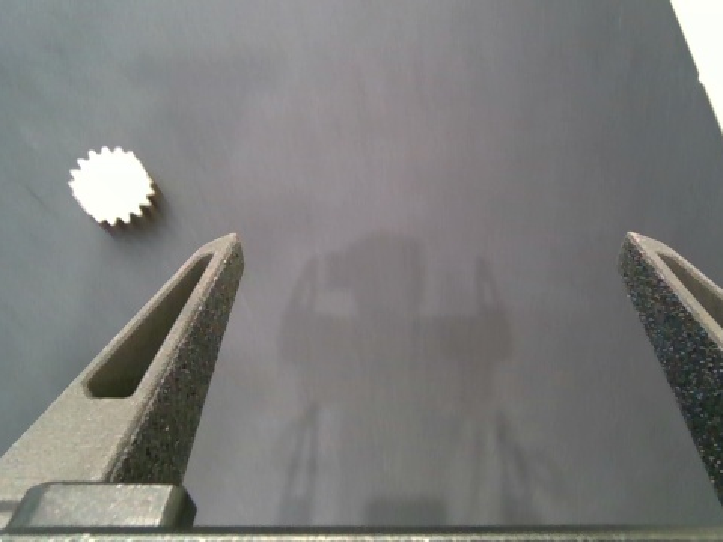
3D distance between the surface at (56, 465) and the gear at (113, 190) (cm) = 26.7
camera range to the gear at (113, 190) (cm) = 30.0
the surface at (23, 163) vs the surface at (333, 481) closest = surface at (333, 481)
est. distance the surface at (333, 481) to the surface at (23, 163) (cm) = 29.1
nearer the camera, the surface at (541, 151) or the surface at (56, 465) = surface at (56, 465)
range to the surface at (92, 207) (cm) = 29.5
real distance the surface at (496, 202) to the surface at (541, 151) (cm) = 5.5
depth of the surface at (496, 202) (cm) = 32.0
